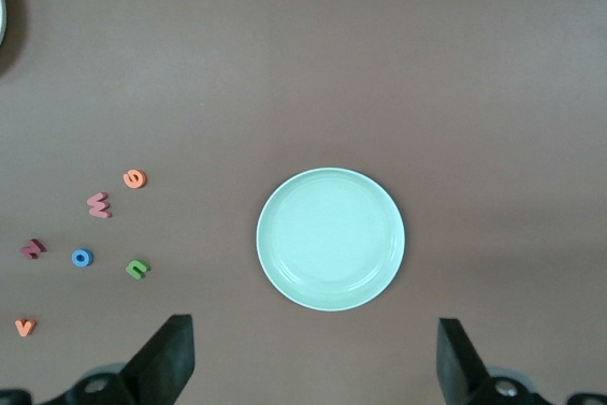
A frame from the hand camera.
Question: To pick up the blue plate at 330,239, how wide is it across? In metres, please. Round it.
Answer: 0.20 metres.

